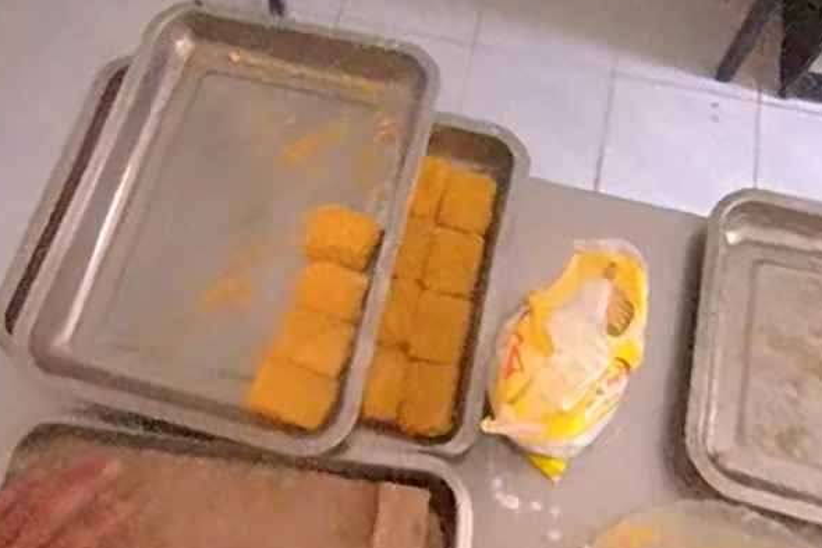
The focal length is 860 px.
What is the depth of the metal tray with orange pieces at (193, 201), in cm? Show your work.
Edges: (271, 17), (164, 422)
True span ~ 33.1 cm
Apparent span = sqrt((271 - 164)**2 + (422 - 17)**2) = 419 px
Distance from the camera = focal length * true span / apparent span = 860 * 33.1 / 419 = 67.9 cm
